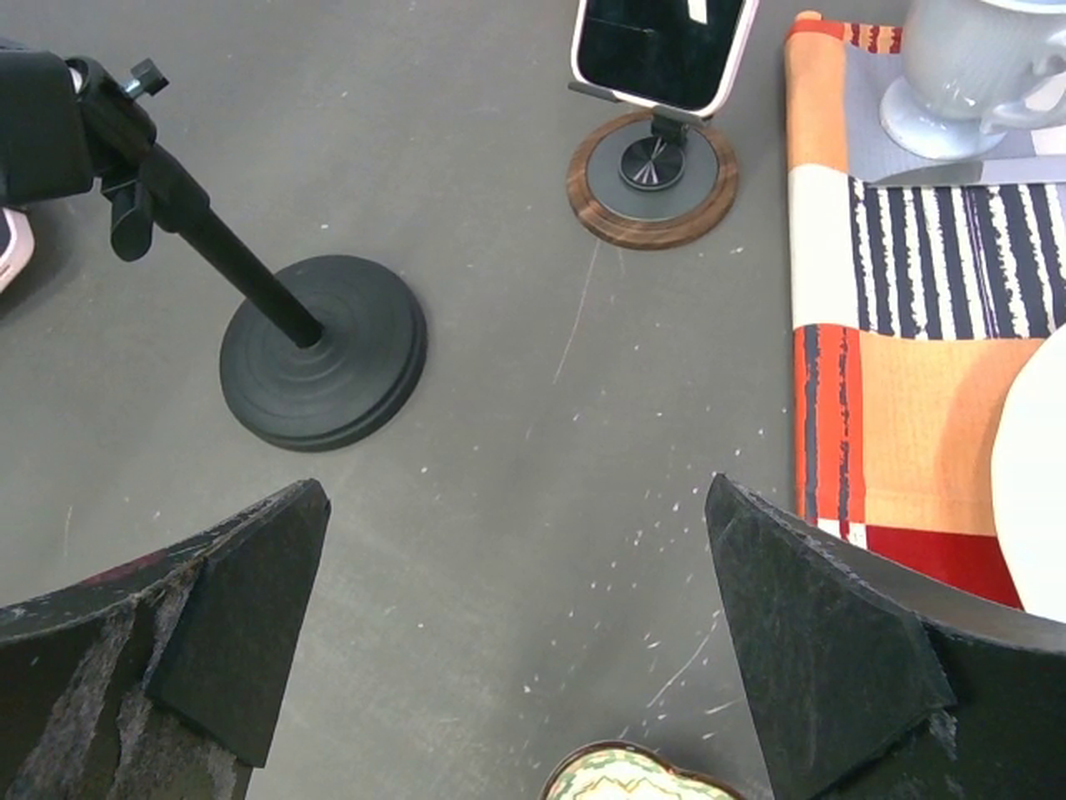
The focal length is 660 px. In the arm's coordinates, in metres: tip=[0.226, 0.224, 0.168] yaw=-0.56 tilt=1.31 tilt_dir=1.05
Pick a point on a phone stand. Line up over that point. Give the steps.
Phone stand: at (650, 182)
Spot straight below the gripper: (572, 599)
Gap right in the image ≈ 0.048 m
Gap up in the image ≈ 0.215 m
Image right, in the arm's axes = (cos(yaw), sin(yaw)) = (cos(-0.56), sin(-0.56)) = (0.847, -0.531)
Image up, in the arm's axes = (-sin(yaw), cos(yaw)) = (0.531, 0.847)
Move = gap right × image right + gap up × image up = 0.048 × (0.847, -0.531) + 0.215 × (0.531, 0.847) = (0.155, 0.157) m
Target = tip + move = (0.226, 0.224) + (0.155, 0.157) = (0.381, 0.381) m
Distance to move = √(0.155² + 0.157²) = 0.221 m
Lined up to begin with (within 0.02 m)? 0.221 ≥ 0.02, so no
